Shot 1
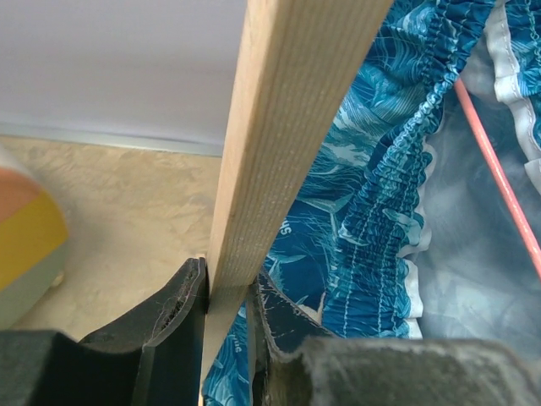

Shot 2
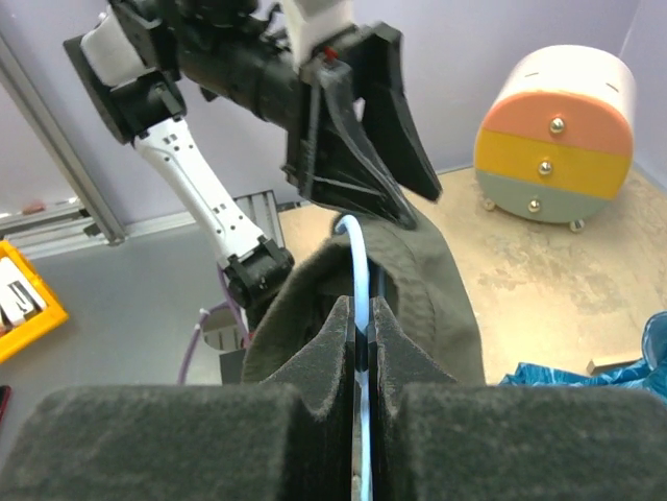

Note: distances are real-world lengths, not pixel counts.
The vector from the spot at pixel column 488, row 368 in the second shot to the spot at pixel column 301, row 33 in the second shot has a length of 19.9 inches.
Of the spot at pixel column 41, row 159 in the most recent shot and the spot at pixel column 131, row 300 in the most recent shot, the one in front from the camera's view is the spot at pixel column 131, row 300 in the most recent shot.
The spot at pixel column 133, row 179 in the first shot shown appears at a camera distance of 19.7 inches.
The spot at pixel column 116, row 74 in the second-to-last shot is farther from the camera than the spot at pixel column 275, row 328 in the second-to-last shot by 14.8 inches.
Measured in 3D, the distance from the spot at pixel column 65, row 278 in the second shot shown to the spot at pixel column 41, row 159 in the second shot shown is 10.9 inches.
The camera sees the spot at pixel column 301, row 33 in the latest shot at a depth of 10.2 inches.
